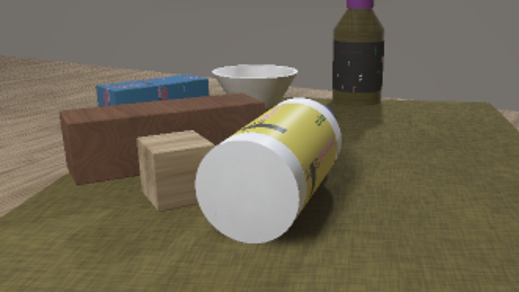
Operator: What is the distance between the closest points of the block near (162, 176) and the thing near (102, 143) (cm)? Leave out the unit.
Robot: 3.4
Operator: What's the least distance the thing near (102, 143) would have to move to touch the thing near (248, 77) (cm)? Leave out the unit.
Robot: 10.9
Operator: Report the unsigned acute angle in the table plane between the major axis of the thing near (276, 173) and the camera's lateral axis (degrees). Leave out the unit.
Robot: 71
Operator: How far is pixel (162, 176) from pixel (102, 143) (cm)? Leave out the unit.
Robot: 7.6
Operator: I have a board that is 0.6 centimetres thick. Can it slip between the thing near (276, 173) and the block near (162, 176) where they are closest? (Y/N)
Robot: Y
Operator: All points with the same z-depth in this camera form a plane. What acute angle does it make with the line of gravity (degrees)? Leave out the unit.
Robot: 16
